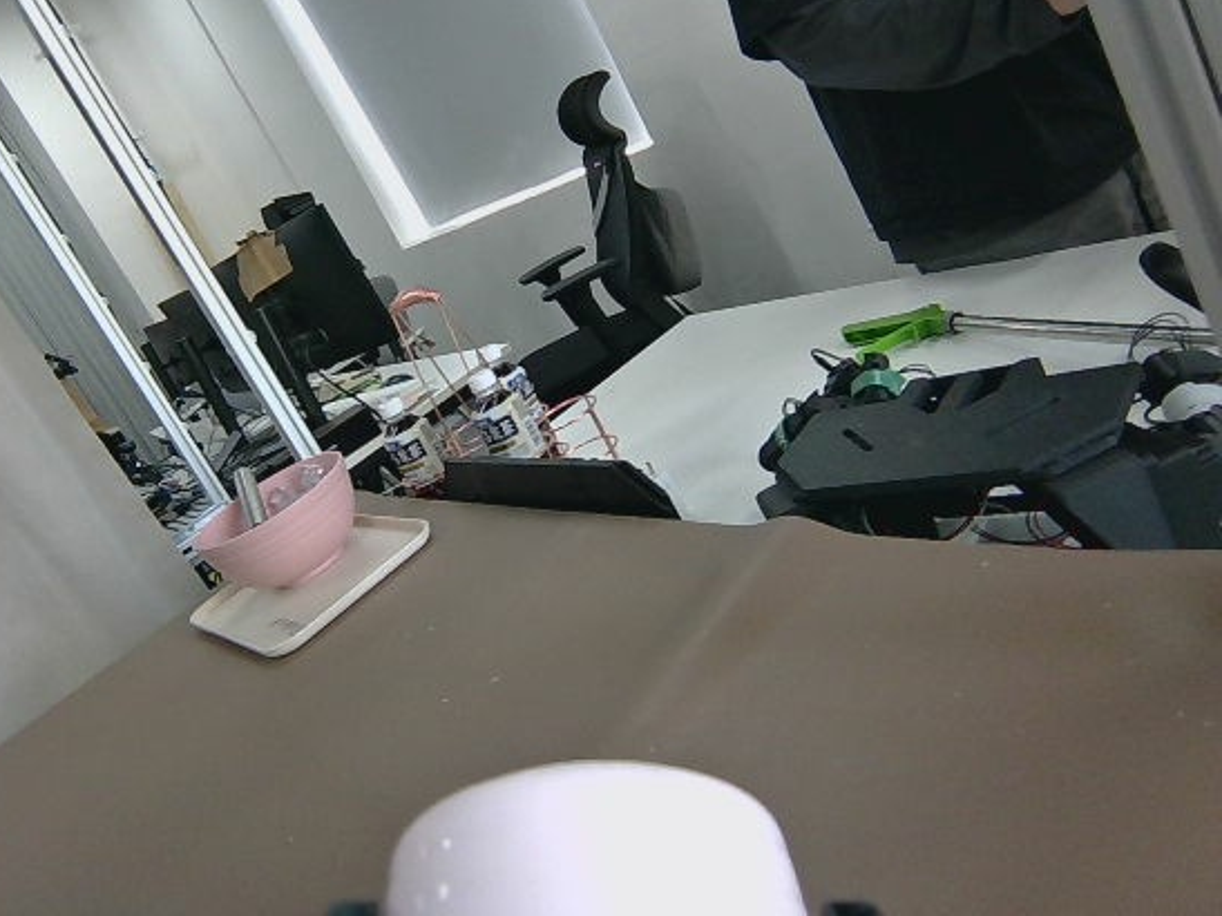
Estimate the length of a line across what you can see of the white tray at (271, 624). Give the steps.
Physical span ≈ 25.7 cm
Edge pixels: (222, 637), (426, 528)
Apparent span = √((426 - 222)² + (637 - 528)²) = 231 px
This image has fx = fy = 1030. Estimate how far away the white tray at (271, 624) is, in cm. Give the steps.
Distance = focal length · physical span / apparent span = 1030 · 25.7 / 231 = 114.6 cm
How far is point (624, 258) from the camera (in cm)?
302.8
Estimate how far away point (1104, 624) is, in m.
0.509
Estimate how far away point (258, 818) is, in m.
0.757
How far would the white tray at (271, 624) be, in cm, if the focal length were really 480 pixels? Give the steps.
Distance = focal length · physical span / apparent span = 480 · 25.7 / 231 = 53.4 cm
